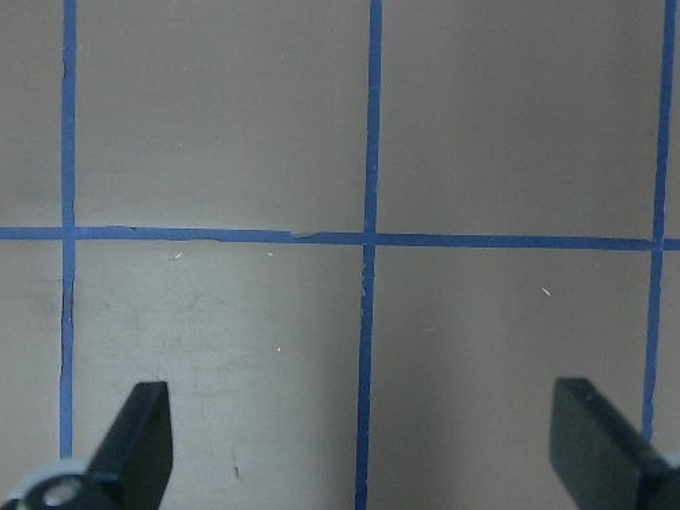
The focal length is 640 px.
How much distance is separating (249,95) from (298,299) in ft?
0.550

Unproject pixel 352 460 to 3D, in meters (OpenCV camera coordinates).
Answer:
(0.010, 0.169, 0.529)

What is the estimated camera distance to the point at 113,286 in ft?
1.645

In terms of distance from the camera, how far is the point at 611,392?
1.786 ft

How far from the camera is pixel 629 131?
1.733 ft

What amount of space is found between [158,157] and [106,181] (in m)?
0.045

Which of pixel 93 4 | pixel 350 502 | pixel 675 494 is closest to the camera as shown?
pixel 675 494

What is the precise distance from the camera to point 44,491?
0.096 meters

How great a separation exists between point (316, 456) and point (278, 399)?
0.057 m

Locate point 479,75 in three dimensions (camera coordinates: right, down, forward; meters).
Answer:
(0.112, -0.145, 0.514)

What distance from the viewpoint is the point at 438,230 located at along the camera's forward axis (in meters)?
0.521

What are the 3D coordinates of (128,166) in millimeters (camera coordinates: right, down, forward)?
(-167, -70, 495)

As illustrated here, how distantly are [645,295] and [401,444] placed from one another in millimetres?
237

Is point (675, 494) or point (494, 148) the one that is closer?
point (675, 494)

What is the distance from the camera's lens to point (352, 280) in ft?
1.698

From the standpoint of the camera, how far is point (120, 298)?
503 mm

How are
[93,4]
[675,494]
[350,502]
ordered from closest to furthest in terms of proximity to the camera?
[675,494], [93,4], [350,502]

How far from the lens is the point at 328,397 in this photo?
1.717 ft

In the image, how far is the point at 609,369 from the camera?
1.781 ft

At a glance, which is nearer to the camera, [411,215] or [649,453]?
[649,453]

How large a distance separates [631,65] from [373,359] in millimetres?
319

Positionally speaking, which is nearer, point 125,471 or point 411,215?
point 125,471

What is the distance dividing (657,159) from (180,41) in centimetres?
39.9
